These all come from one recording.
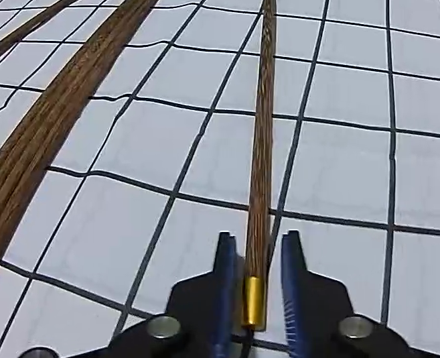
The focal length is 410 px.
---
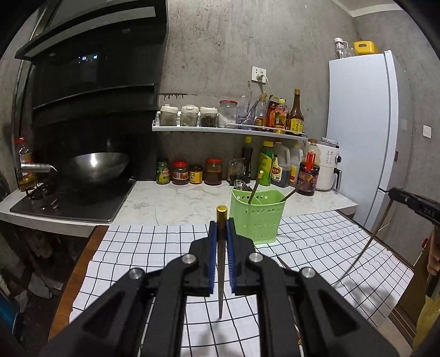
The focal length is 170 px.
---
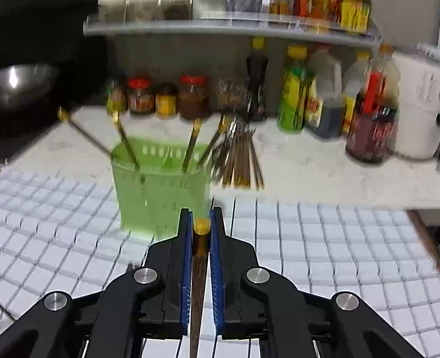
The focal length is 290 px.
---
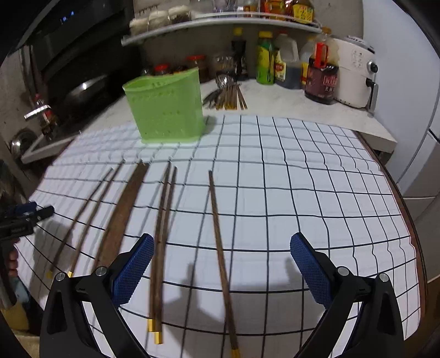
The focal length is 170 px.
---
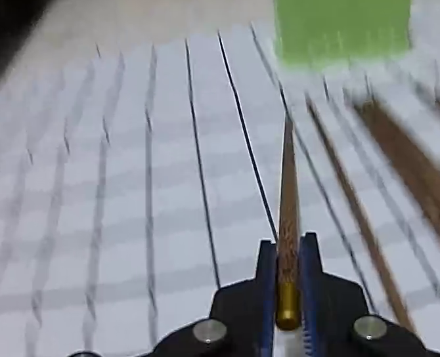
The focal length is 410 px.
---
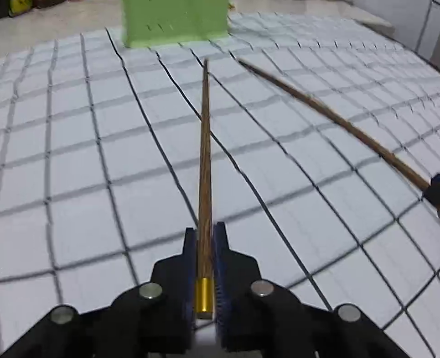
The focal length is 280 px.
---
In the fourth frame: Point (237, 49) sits 53.0cm from the camera.
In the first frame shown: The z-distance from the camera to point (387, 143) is 16.0cm.
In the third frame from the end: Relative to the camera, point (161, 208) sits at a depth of 22.5cm.
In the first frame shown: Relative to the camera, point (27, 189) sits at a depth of 16.3cm.
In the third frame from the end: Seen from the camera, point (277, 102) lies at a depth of 46.1cm.
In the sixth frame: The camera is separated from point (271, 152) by 19.4cm.
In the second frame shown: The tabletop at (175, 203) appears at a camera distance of 65.3cm.
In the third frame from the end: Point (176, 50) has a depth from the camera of 56.8cm.
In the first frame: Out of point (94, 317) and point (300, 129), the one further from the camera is point (300, 129).
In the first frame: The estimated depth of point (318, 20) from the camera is 23.0cm.
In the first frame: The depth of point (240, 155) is 16.5cm.
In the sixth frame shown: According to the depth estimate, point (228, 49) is 31.4cm from the camera.
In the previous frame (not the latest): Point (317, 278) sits 10.0cm from the camera.
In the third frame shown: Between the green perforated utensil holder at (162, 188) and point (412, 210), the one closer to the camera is the green perforated utensil holder at (162, 188).
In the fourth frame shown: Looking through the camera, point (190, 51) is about 57.6cm away.
